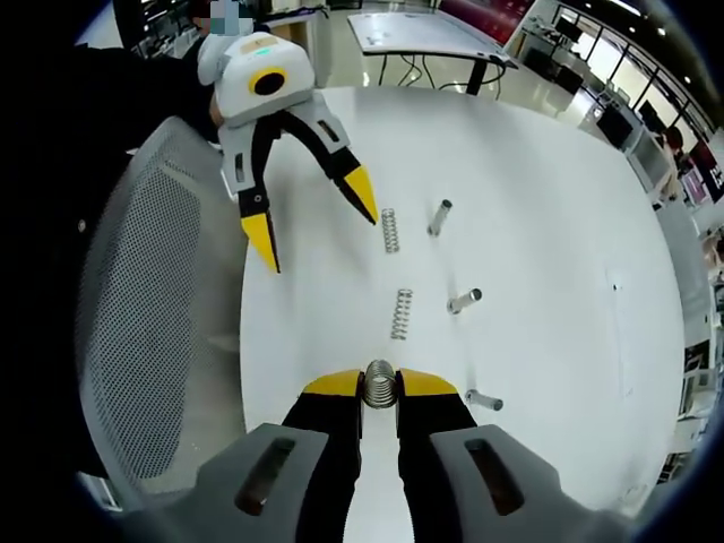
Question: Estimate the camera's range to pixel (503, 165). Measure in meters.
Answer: 0.338

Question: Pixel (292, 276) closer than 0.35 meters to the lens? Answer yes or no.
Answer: yes

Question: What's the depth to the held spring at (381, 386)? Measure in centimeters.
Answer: 10.7

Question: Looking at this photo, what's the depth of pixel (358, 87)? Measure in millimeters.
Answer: 412

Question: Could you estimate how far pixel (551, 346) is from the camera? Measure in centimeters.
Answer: 23.2

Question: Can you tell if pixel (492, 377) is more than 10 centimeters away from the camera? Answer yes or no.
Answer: yes

